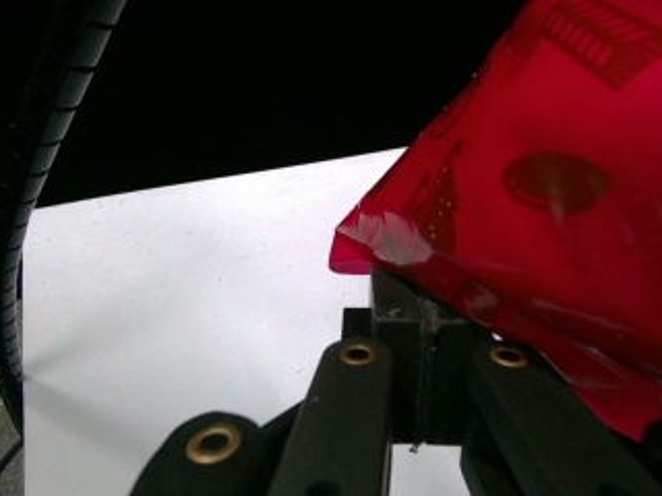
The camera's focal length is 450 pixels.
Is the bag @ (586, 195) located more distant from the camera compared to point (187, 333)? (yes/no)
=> No.
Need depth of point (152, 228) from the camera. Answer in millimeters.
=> 339
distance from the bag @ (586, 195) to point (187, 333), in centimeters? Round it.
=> 23
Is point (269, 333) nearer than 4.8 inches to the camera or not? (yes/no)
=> No.
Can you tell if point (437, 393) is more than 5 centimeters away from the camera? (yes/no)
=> Yes.
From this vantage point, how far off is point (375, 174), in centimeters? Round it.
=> 43
